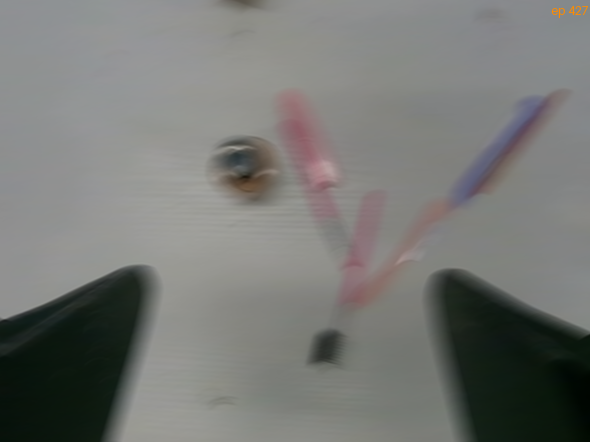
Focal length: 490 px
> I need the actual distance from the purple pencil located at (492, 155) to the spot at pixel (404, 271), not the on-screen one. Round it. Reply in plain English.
About 11 centimeters.
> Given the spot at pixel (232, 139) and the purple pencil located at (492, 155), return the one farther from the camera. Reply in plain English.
The purple pencil located at (492, 155) is deeper.
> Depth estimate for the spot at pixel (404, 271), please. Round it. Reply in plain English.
Depth: 36 centimeters.
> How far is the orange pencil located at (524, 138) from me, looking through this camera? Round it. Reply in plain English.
Close to 36 centimeters.
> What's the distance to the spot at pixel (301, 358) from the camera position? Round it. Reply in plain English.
Roughly 35 centimeters from the viewpoint.
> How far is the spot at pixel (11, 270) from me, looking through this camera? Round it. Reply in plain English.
I'd say 35 centimeters.
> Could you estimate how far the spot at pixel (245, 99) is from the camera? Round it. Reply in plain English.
That's 36 centimeters.
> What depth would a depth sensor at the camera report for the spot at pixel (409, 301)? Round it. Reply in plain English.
The camera is 35 centimeters from the spot at pixel (409, 301).
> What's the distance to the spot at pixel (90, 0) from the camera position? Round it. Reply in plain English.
Roughly 37 centimeters from the viewpoint.
